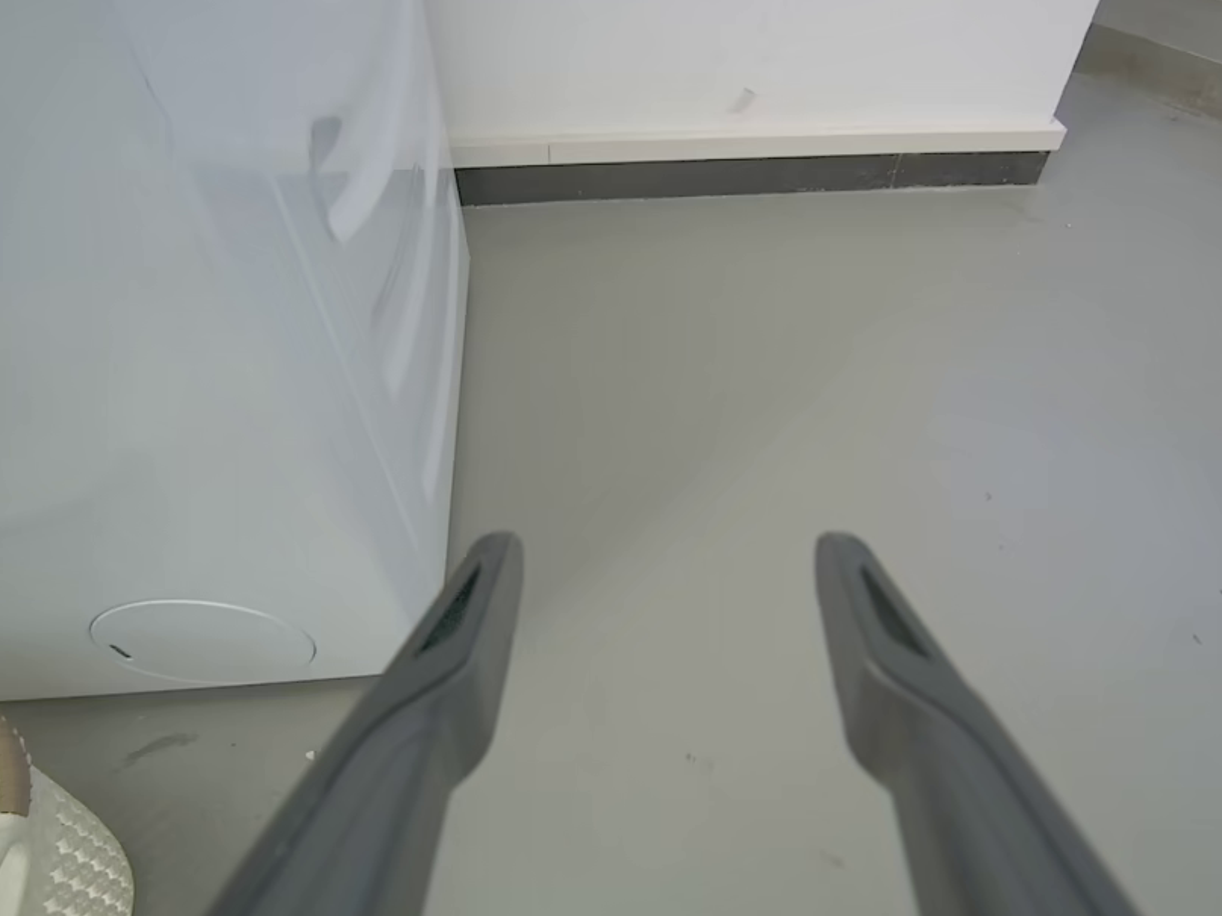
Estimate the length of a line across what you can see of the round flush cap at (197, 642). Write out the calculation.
True size ≈ 11.3 cm
Opposite edges: (100, 642), (312, 642)
Apparent size = 312 - 100 = 212 px
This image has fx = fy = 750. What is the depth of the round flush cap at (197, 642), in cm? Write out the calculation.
Depth = focal length * true size / apparent size = 750 * 11.3 / 212 = 40.0 cm
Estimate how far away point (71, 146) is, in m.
0.197
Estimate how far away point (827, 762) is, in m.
0.481
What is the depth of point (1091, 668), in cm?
52.5
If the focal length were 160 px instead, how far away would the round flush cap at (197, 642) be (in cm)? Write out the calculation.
Depth = focal length * true size / apparent size = 160 * 11.3 / 212 = 8.5 cm
